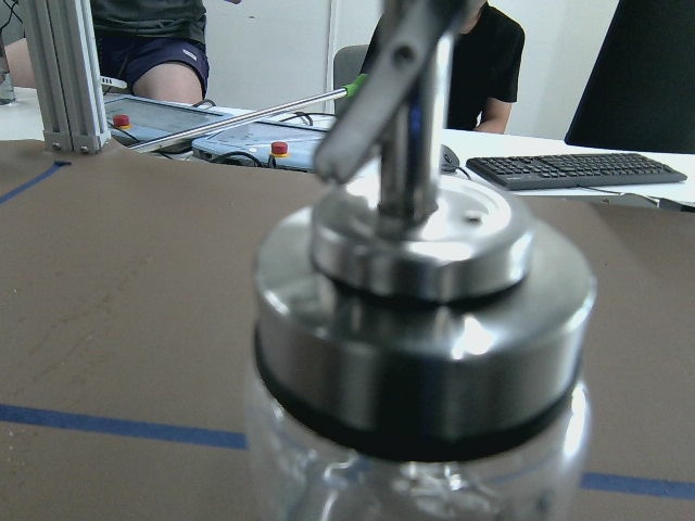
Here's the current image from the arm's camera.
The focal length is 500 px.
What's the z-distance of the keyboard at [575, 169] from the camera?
38.4in
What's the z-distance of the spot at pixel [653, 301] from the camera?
16.4in
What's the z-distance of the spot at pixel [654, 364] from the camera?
13.5in
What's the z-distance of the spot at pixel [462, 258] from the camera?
7.3in
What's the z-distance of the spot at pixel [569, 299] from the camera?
9.4in
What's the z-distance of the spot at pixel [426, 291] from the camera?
7.3in
